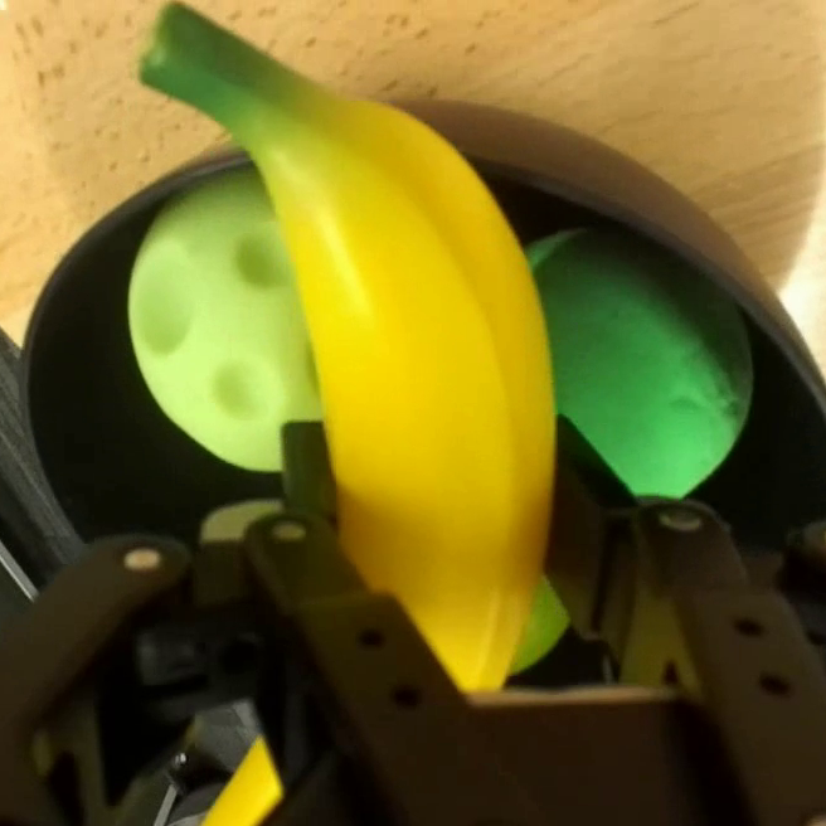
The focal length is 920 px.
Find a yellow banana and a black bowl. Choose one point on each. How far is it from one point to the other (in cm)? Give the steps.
Yellow banana: at (416, 287), depth ≈ 12.8 cm
Black bowl: at (136, 480), depth ≈ 23.5 cm
Gap across the image ≈ 6.4 cm
Depth gap = 23.5 − 12.8 = 10.7 cm
Distance = √(gap across the image² + depth gap²) = √(6.4² + 10.7²) = 12.5 cm
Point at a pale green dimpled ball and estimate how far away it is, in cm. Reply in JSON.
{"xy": [203, 247], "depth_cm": 16.1}
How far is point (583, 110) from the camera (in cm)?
19.5
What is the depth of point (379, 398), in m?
0.133
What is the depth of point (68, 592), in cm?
10.9
